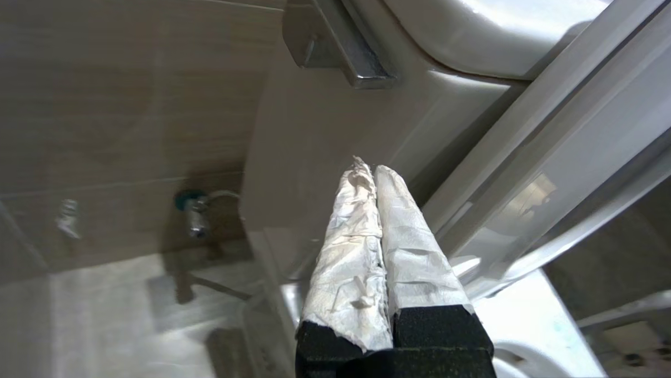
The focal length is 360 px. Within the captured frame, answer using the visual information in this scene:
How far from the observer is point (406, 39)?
177mm

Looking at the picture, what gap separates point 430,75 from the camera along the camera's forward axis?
0.170 metres

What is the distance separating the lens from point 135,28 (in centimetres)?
33.6

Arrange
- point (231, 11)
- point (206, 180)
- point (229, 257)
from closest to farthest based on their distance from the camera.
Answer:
1. point (231, 11)
2. point (206, 180)
3. point (229, 257)

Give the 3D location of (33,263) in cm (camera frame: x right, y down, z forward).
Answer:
(-48.1, 11.9, 56.5)

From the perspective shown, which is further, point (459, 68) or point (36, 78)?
point (36, 78)

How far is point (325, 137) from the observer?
26.8 centimetres

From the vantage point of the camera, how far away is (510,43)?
6.54 inches

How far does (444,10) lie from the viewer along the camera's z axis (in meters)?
0.156

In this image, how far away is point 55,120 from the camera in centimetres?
38.0

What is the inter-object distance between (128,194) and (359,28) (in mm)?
481

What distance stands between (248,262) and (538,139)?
759 mm

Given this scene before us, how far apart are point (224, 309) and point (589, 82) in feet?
2.495

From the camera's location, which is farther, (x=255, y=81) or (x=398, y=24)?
(x=255, y=81)

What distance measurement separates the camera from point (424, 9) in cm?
16.2

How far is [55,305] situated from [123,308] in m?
0.111

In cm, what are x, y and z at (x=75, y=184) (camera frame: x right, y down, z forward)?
(-34.4, -0.6, 47.1)

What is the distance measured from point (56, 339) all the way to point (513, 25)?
2.697ft

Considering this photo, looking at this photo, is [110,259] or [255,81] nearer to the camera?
[255,81]

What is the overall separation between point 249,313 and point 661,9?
788 millimetres

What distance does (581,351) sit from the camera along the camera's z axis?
0.503 metres

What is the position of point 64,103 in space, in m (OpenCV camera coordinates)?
(-0.280, -0.088, 0.368)

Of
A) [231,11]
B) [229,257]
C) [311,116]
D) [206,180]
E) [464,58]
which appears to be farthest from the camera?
[229,257]
